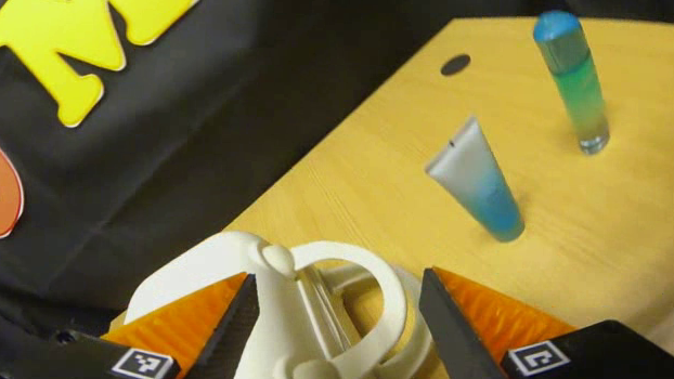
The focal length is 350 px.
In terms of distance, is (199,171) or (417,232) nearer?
(417,232)

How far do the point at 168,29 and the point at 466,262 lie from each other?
1.842 ft

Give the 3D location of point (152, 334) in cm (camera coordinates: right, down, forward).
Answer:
(-5.9, 5.7, 9.2)

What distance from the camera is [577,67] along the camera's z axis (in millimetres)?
172

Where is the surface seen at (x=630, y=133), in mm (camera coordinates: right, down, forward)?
(257, -39, 217)

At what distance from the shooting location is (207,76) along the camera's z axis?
1.719 ft

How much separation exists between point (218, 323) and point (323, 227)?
314 millimetres

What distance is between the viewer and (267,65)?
0.551 metres

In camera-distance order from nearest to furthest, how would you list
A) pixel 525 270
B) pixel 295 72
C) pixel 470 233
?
pixel 525 270 < pixel 470 233 < pixel 295 72

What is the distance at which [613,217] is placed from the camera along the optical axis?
195mm

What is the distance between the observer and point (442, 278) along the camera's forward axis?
0.134m

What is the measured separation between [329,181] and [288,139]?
0.185m

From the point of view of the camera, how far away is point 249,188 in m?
0.642

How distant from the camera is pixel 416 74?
54.2cm

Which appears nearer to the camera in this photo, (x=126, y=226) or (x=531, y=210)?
(x=531, y=210)

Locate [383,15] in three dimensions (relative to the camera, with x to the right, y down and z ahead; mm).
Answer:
(90, -374, 575)

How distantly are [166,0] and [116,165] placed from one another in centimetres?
33.8

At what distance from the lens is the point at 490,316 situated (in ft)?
0.336

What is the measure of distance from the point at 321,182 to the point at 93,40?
46.4 cm

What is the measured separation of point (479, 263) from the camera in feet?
0.837

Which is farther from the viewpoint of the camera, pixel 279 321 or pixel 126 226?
pixel 126 226

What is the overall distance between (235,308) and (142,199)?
556mm

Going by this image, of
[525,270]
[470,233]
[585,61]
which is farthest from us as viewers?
[470,233]
